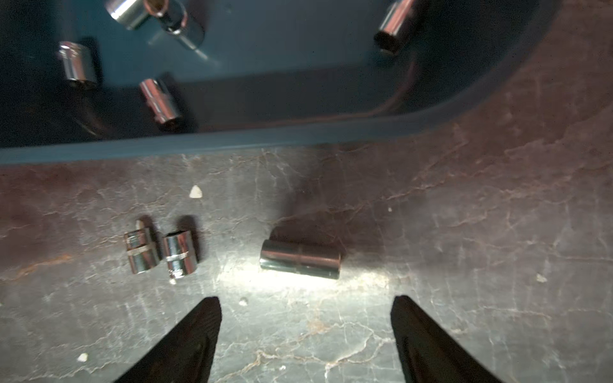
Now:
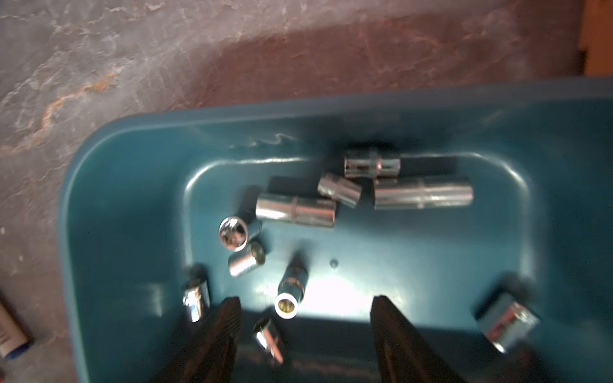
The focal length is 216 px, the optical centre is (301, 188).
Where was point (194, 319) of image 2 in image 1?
[74, 77]
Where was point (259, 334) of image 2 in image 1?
[142, 84]
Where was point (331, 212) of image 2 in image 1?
out of view
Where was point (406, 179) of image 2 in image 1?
out of view
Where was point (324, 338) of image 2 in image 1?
[224, 100]
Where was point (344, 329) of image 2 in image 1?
[244, 84]
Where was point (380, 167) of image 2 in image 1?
out of view
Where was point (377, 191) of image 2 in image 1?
out of view
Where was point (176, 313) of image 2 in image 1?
[52, 82]
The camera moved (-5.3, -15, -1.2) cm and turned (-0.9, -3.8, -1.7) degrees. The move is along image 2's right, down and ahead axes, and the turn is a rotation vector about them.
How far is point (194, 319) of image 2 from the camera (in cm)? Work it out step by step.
Match in image 1: (74, 77)
Lens distortion: small, but non-square pixels can throw off triangulation
Depth ~ 14.9 cm
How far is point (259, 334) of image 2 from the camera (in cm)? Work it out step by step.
Match in image 1: (142, 84)
Lens distortion: small, but non-square pixels can throw off triangulation
Depth ~ 14.1 cm
